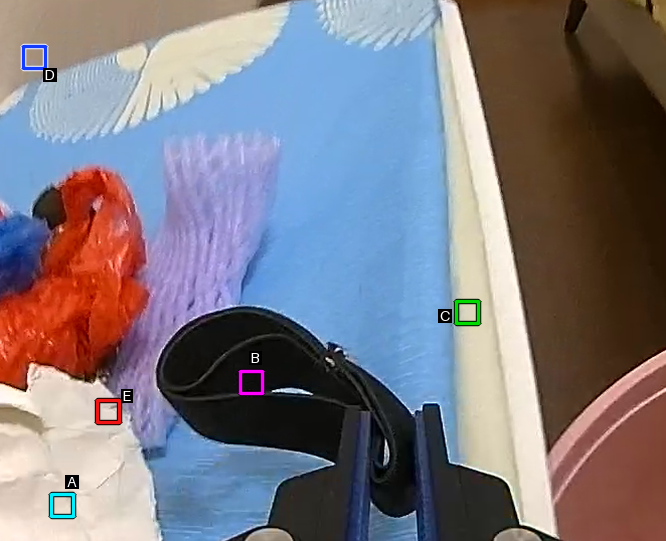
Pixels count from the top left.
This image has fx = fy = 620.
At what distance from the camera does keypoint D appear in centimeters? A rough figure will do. 65 cm.
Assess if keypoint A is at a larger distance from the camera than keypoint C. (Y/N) N.
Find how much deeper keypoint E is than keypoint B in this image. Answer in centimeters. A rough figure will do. 3 cm.
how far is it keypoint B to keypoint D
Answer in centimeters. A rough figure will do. 67 cm.
